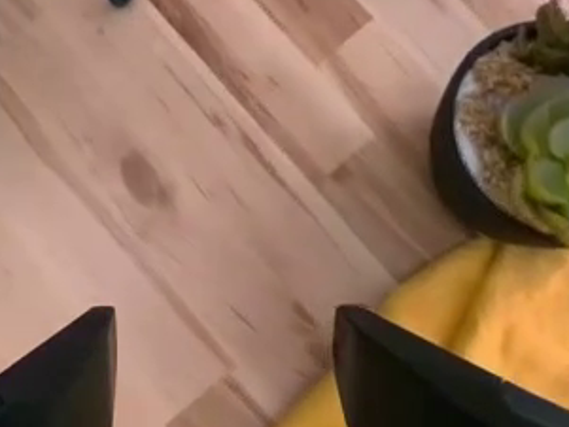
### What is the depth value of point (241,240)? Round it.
12 inches

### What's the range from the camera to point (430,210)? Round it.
13 inches

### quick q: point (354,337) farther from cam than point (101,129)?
no

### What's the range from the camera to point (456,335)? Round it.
12 inches

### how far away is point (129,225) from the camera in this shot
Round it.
12 inches

